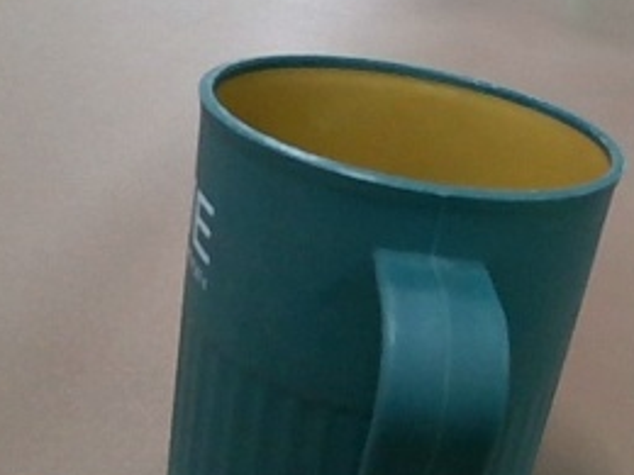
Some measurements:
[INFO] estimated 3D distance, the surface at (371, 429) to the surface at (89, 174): 270mm
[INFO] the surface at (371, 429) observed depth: 129mm
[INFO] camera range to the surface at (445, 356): 127mm
